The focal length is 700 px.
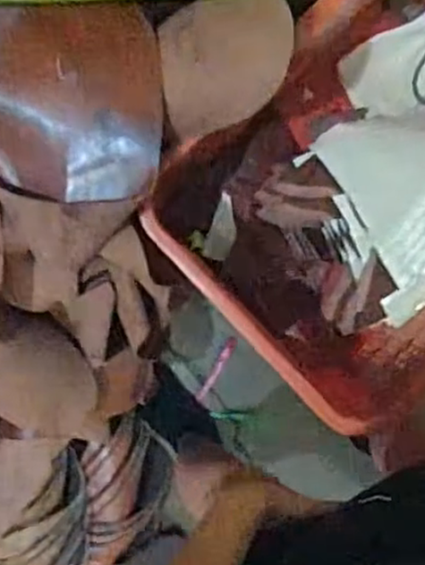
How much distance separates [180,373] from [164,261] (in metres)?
0.598

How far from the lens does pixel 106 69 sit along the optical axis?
652 millimetres

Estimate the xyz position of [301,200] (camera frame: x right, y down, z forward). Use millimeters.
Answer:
(109, -99, 886)

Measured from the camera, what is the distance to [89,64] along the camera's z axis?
655 mm

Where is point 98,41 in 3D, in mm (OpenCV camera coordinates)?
(-104, -218, 659)

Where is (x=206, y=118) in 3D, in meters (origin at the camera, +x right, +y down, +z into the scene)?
(-0.006, -0.143, 0.636)

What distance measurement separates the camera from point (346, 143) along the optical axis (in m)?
0.885

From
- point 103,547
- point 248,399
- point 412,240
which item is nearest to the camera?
point 412,240

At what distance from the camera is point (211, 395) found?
1.263 meters

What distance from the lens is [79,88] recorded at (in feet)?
2.139

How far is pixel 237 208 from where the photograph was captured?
0.958 meters

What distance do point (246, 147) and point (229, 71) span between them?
1.071 feet

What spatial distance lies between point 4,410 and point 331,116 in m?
0.577

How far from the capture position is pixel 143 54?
650 millimetres

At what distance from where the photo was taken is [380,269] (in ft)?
2.884

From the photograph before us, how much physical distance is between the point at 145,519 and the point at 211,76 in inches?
33.21

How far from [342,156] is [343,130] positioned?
33 mm

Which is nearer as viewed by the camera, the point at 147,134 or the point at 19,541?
the point at 147,134

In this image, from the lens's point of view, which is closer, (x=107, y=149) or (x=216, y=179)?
(x=107, y=149)

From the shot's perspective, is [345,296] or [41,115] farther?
[345,296]

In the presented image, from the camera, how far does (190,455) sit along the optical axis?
108.3cm

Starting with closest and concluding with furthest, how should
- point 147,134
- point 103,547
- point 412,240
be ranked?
point 147,134 < point 412,240 < point 103,547

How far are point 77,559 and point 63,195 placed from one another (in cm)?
68.0
